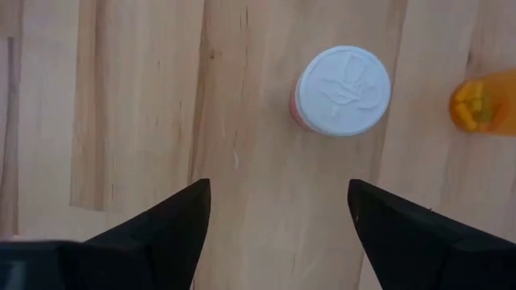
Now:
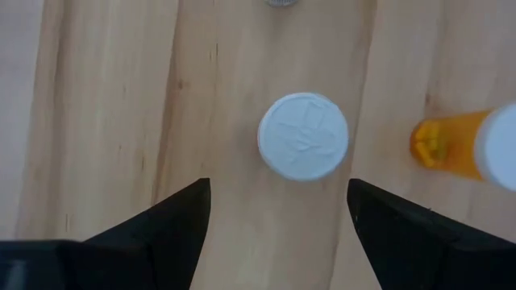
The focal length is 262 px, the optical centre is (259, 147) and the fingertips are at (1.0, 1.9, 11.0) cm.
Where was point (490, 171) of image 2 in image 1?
out of view
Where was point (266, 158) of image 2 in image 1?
[304, 115]
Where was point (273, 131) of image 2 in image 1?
[314, 86]
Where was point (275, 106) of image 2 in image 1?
[314, 61]
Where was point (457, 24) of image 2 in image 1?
out of view
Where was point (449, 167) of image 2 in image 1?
[495, 129]
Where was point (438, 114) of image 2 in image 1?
[481, 74]
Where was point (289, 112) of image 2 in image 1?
[329, 66]
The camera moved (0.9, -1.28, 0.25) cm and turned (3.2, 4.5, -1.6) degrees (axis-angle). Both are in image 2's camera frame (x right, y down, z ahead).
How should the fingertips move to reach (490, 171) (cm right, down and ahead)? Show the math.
In image 1: out of view, so can't triangulate
Depth by eye ≈ 12.9 cm
Right of the camera = (x - centre x) · depth / focal length = (490 - 259) · 12.9 / 262 = 11.4 cm
Down from the camera = (y - centre y) · depth / focal length = (171 - 147) · 12.9 / 262 = 1.2 cm
From the fingertips = (right, down, depth) - fingertips = (11.4, 1.2, 12.9) - (1.0, 1.9, 11.0) = (10.4, -0.7, 1.9) cm
Between the fingers? no
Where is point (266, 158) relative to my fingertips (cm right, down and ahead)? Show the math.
In image 1: (304, 115)
Lens distortion: small
Corrected for the turn = (304, 115) rotated by (-3.2, -4.5, 1.6) degrees = (284, 131)
Shift in y = 131 - 158 = -27 px
Pixels from centre = 131 - 147 = -16 px
Depth = (focal length · move down - pixels from centre · move ahead) / shift = (262 · (-1.28) - (-16) · 0.25) / (-27) = (-335.36 - (-4)) / (-27) = -331.36 / (-27) = 12.3 cm
Right of the camera = (x - centre x) · depth / focal length = (266 - 259) · 12.3 / 262 = 0.3 cm
Down from the camera = (y - centre y) · depth / focal length = (158 - 147) · 12.3 / 262 = 0.5 cm
From the fingertips = (right, down, depth) - fingertips = (0.3, 0.5, 12.3) - (1.0, 1.9, 11.0) = (-0.7, -1.4, 1.3) cm
Between the fingers? no
